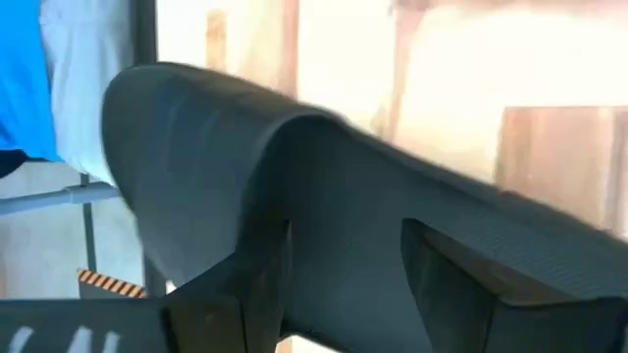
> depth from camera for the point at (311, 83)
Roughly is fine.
~15 centimeters.
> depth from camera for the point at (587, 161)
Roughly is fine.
~11 centimeters.
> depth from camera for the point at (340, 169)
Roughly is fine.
~15 centimeters.
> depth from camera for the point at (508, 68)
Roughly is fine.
~12 centimeters.
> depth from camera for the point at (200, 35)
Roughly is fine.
~17 centimeters.
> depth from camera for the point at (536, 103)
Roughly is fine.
~12 centimeters.
